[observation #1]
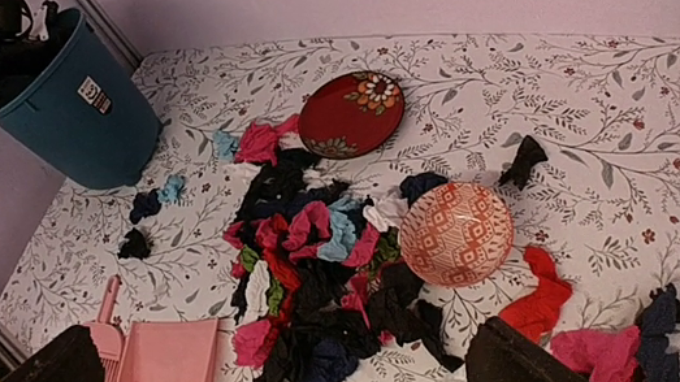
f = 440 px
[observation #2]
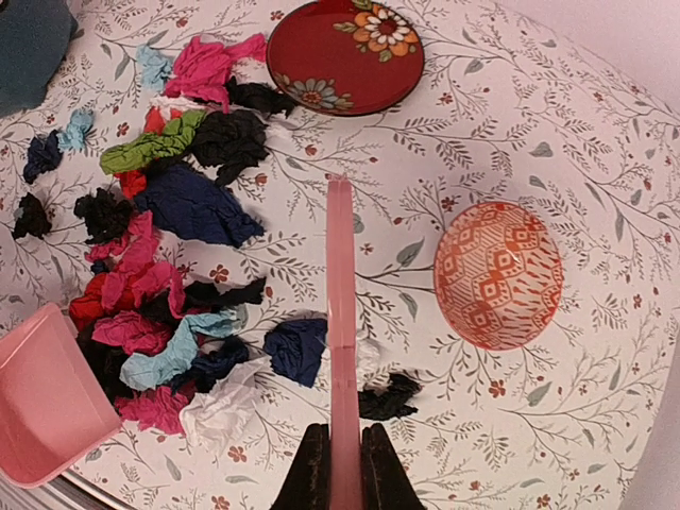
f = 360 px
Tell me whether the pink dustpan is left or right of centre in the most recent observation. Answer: Left.
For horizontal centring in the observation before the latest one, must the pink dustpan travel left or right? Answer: Right.
